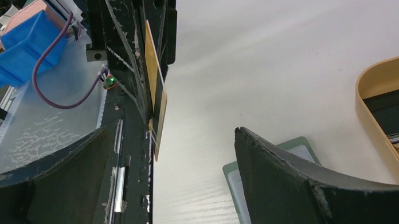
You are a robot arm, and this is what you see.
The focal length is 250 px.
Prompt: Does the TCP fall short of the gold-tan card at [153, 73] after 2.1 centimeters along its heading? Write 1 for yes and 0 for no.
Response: 1

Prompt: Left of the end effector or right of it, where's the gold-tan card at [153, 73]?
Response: Hmm, left.

